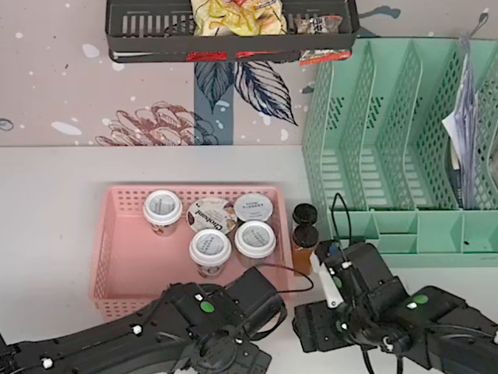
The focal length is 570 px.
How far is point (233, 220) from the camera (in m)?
1.05
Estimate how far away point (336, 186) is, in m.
1.18
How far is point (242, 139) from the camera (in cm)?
125.7
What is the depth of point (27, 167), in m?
1.23
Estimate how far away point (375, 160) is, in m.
1.22
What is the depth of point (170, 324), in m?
0.57
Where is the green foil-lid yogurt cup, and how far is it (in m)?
(250, 207), 1.063 m
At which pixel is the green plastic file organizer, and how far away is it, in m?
(398, 138), 1.121 m
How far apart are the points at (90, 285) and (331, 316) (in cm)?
39.6
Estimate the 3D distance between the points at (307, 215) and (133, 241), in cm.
33.4
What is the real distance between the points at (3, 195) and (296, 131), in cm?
64.3
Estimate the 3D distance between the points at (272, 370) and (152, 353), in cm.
44.0
